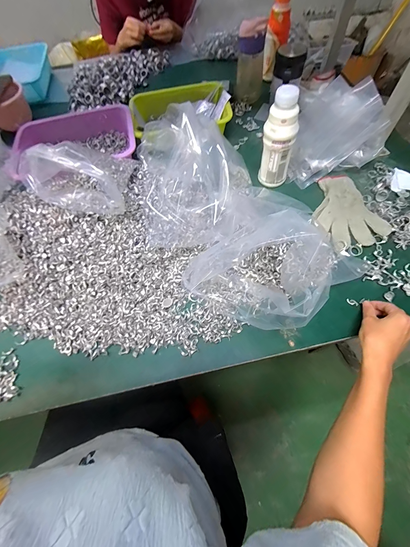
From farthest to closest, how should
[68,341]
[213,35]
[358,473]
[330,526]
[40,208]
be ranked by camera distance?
[213,35], [40,208], [68,341], [358,473], [330,526]

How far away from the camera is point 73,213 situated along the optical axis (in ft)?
1.575

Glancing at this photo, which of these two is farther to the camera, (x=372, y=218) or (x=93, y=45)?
(x=93, y=45)

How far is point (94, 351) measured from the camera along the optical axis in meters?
0.426

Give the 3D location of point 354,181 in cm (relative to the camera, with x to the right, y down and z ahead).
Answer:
(35.3, -21.6, 56.4)

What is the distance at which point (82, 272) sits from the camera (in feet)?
1.522

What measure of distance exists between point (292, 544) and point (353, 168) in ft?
2.187

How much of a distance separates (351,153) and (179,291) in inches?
19.14

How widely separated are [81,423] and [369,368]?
1.800 ft

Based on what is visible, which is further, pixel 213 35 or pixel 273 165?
pixel 213 35

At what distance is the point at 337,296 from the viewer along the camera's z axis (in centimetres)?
43.8

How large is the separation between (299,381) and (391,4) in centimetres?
237.2

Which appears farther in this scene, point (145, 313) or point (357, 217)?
point (357, 217)

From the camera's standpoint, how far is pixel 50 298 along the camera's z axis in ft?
1.514

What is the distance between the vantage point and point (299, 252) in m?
0.454

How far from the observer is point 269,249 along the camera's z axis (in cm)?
46.8

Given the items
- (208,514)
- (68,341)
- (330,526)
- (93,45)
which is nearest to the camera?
(330,526)

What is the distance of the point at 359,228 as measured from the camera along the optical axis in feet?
1.623

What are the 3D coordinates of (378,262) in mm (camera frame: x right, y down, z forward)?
(330, -21, 455)

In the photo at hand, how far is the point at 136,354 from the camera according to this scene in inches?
16.53

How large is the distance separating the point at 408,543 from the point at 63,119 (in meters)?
1.776

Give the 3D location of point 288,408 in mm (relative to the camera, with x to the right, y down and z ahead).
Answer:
(343, 552, 977)

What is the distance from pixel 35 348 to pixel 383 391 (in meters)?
0.563
